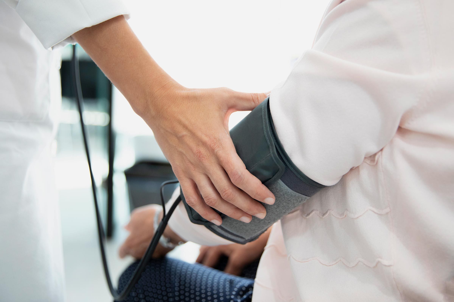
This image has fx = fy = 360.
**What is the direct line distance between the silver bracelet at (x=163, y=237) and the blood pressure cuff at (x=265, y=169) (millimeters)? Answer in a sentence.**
As the crow flies, the silver bracelet at (x=163, y=237) to the blood pressure cuff at (x=265, y=169) is 307 millimeters.

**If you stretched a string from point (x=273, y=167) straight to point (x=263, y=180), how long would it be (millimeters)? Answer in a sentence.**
distance from point (x=273, y=167) to point (x=263, y=180) is roughly 26 millimeters

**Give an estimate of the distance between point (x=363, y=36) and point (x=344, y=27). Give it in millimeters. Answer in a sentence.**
The distance of point (x=363, y=36) from point (x=344, y=27) is about 23 millimeters.

